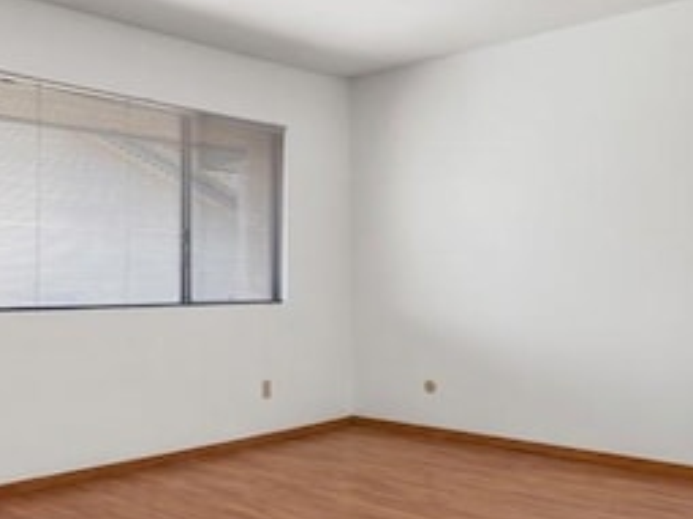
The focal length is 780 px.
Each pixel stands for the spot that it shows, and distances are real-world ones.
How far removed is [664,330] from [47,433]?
3370mm

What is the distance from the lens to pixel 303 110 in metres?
5.53

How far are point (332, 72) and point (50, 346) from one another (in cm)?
294

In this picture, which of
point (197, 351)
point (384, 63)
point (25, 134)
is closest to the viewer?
point (25, 134)

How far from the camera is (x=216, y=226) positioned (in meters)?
4.99

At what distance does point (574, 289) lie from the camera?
487 cm

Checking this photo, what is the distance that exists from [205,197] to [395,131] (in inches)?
60.5

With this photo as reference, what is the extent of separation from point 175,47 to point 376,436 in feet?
9.53

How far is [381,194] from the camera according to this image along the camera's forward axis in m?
5.72

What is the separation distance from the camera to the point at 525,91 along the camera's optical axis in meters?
5.06

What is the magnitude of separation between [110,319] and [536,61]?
302cm

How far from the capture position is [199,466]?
443 centimetres

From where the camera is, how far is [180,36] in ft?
15.1

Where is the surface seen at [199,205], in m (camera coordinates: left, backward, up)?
(0.95, -4.86, 0.35)

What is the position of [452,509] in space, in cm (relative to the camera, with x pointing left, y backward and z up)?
(-47, -372, -116)

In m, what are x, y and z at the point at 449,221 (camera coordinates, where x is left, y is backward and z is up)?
(-0.65, -5.39, 0.25)

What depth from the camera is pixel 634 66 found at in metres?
4.67

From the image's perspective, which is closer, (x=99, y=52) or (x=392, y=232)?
(x=99, y=52)

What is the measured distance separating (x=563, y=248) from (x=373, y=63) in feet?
5.92

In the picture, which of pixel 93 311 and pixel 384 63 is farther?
pixel 384 63

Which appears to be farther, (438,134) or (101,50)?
(438,134)

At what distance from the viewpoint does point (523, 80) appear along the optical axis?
5.07 m

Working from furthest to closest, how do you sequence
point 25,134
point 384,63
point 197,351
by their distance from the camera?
1. point 384,63
2. point 197,351
3. point 25,134
